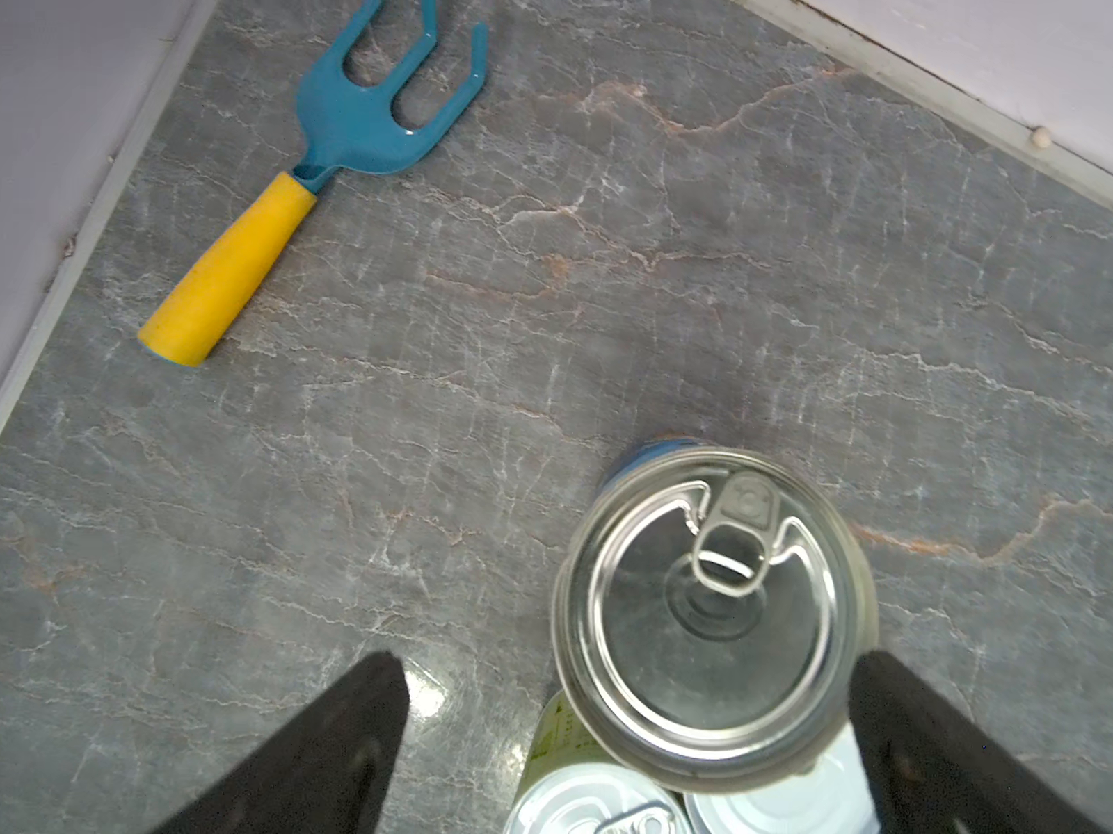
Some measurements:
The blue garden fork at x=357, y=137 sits 233 mm from the camera.
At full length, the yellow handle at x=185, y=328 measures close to 99 mm.
